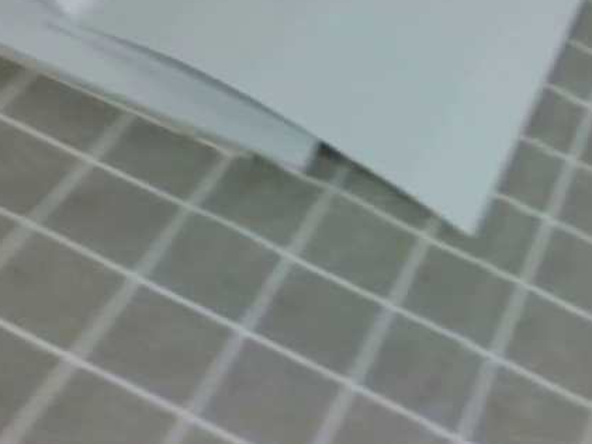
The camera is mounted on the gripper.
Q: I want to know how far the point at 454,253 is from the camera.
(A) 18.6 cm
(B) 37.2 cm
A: B
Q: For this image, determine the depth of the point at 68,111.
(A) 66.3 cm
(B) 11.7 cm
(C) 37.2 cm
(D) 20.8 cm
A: C
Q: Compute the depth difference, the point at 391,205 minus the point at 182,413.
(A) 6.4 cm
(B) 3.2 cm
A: A
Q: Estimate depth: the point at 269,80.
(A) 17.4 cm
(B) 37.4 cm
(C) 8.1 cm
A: B
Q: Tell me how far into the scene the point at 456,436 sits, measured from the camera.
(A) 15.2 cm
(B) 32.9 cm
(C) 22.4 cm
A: B
